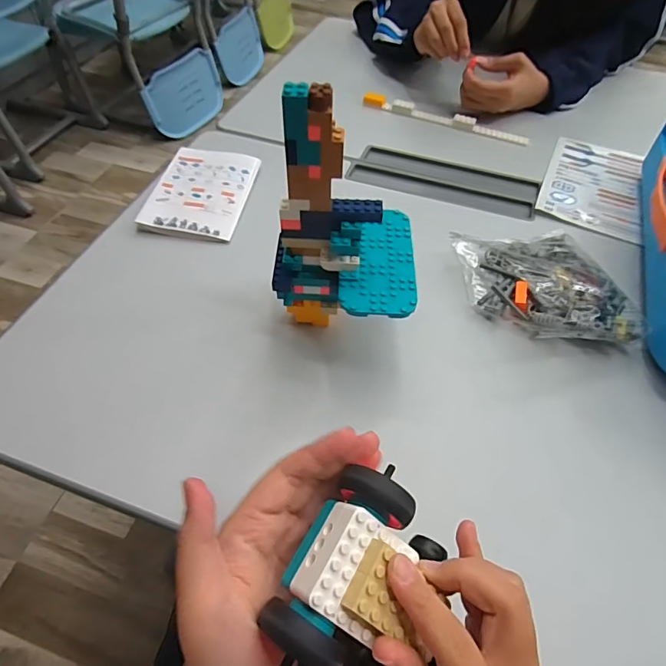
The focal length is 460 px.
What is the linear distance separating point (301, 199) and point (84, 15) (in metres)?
1.535

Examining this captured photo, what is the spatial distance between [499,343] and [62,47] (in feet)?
5.714

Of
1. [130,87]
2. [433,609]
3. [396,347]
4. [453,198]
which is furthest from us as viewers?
[130,87]

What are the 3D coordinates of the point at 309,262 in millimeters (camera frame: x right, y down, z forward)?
(-20, -62, 399)

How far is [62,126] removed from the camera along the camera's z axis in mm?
1560

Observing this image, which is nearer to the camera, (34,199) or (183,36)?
(34,199)

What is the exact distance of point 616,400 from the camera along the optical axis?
16.33 inches

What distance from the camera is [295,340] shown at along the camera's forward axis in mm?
442

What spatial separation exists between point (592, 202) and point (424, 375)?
0.345m

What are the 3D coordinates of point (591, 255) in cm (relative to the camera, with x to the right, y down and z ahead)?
(27.9, -8.4, 49.5)

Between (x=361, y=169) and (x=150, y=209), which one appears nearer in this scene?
(x=150, y=209)

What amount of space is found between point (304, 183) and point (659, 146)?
47.6cm

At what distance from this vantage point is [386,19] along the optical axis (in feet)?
2.466

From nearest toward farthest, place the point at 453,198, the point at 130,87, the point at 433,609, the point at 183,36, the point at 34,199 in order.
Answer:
the point at 433,609
the point at 453,198
the point at 34,199
the point at 130,87
the point at 183,36

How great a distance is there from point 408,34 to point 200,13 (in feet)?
3.827

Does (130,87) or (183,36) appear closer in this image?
(130,87)

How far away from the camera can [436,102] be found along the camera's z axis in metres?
0.710

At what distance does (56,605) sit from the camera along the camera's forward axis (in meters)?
0.810

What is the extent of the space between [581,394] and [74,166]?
1619mm

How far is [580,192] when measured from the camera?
0.583 meters

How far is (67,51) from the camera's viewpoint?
150.4 cm

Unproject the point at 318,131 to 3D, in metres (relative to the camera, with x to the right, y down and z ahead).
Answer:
(-0.010, -0.132, 0.300)

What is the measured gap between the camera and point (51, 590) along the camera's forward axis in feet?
2.703
